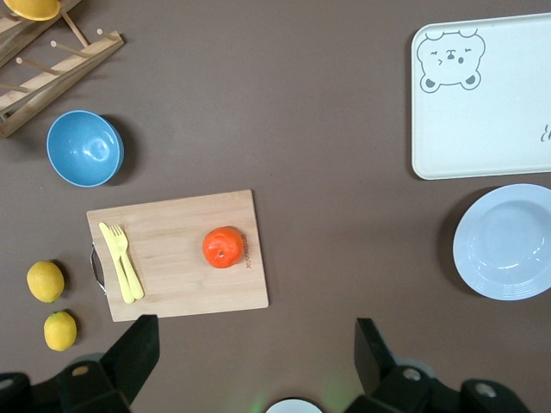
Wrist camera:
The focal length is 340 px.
Which side of the wooden cutting board @ [165, 231] do I nudge, left or right, so it ends up closer to the middle of the image? Answer: Left.
Which direction of camera yaw, left or right, would bring the wooden cutting board @ [165, 231] closer to the middle of the image? Answer: Left.
